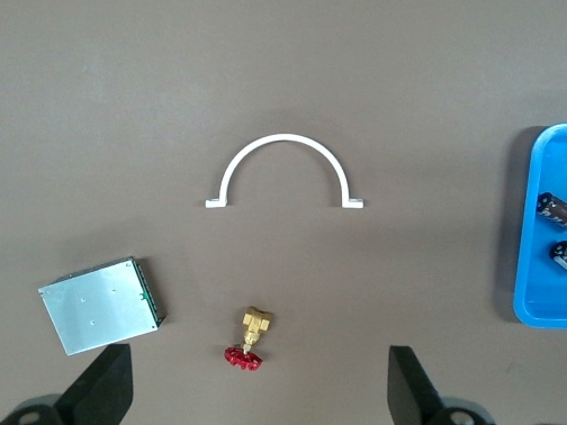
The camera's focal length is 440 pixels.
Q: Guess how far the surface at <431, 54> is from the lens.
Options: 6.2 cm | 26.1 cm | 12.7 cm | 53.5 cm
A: 53.5 cm
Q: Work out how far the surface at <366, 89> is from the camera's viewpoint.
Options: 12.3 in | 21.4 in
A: 21.4 in
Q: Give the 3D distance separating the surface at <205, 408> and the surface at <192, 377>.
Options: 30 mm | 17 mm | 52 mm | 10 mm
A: 52 mm
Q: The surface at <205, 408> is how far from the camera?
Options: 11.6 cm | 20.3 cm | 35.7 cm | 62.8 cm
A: 62.8 cm
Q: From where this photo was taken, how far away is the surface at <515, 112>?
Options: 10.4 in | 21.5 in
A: 21.5 in
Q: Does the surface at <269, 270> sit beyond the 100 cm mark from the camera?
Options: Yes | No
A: No
